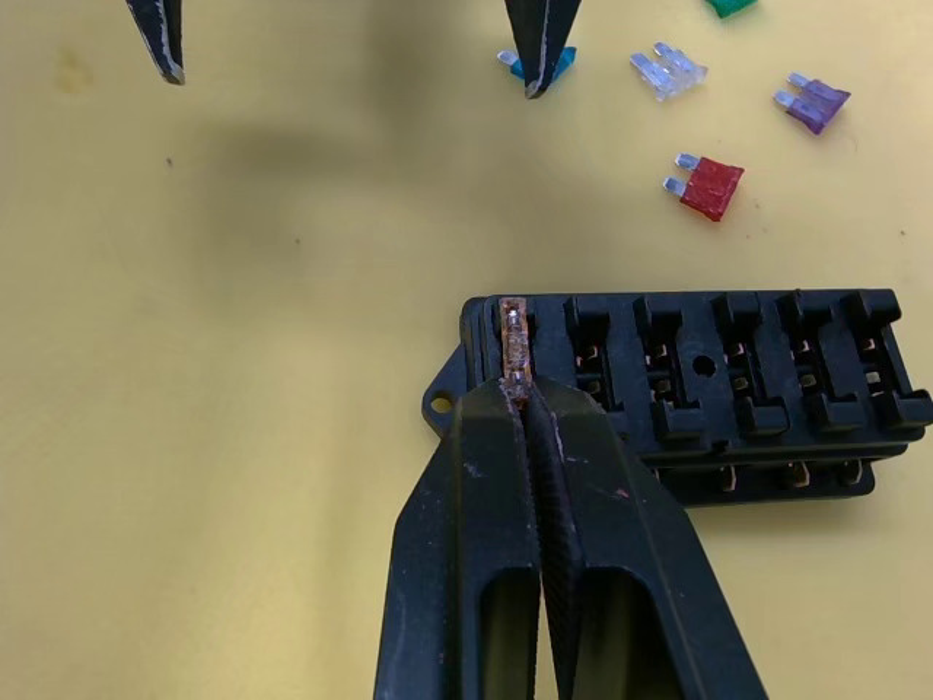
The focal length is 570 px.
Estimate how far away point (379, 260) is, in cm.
14.9
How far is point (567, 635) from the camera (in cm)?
6.2
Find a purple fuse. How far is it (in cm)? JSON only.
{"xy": [818, 102], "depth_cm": 17.5}
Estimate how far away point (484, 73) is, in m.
0.170
